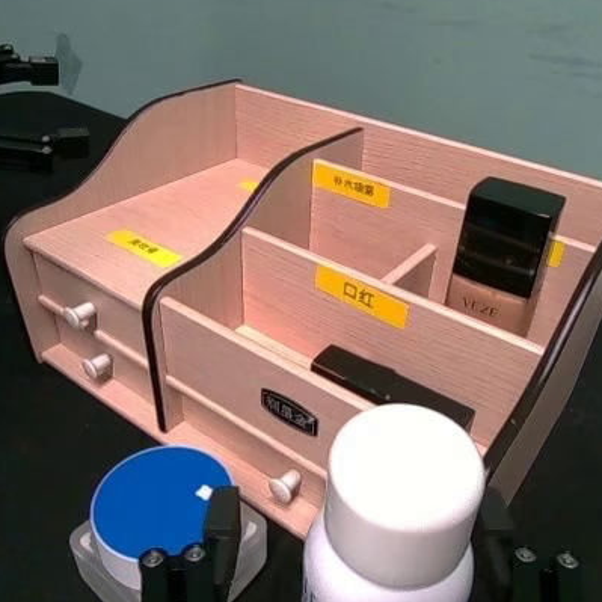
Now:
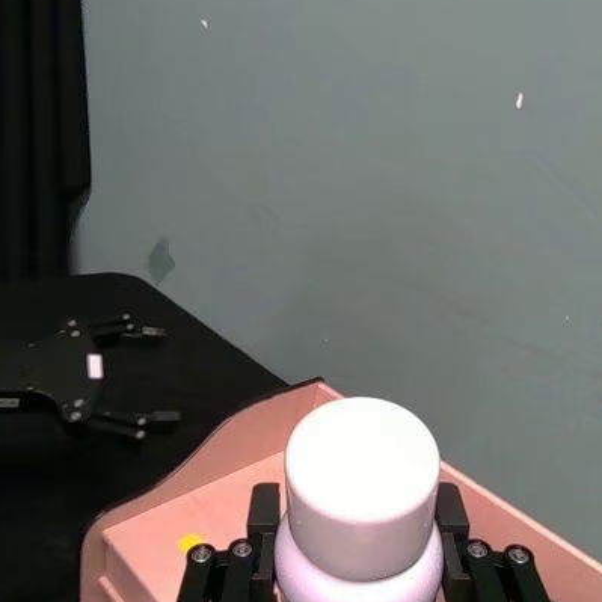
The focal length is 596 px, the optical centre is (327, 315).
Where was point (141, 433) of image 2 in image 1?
[47, 149]
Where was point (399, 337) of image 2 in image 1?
[326, 61]
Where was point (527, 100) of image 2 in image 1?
out of view
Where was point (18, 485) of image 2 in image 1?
out of view
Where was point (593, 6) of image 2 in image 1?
out of view
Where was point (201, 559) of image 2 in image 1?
on the gripper
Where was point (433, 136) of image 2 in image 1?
out of view
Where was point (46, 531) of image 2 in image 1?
out of view
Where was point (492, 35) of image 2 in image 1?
out of view
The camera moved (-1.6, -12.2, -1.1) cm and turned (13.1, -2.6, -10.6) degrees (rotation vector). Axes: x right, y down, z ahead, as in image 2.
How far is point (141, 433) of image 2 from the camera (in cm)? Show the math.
Match in image 1: (47, 149)
Lens distortion: small
Without the rotation = (47, 149) rotated by (-13.1, 2.6, 10.6) degrees = (111, 248)
Disparity in y = 248 - 433 = -185 px
Pixels from centre = 248 - 315 = -67 px
Depth = (focal length * move down - pixels from centre * move ahead) / disparity = (596 * (-12.2) - (-67) * (-1.1)) / (-185) = (-7271.2 - 73.7) / (-185) = -7344.9 / (-185) = 39.7 cm
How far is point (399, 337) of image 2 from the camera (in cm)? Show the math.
Match in image 1: (326, 61)
Lens distortion: small
Without the rotation = (326, 61) rotated by (-13.1, 2.6, 10.6) degrees = (384, 215)
Disparity in y = 215 - 337 = -122 px
Pixels from centre = 215 - 315 = -100 px
Depth = (focal length * move down - pixels from centre * move ahead) / disparity = (596 * (-12.2) - (-100) * (-1.1)) / (-122) = (-7271.2 - 110) / (-122) = -7381.2 / (-122) = 60.5 cm
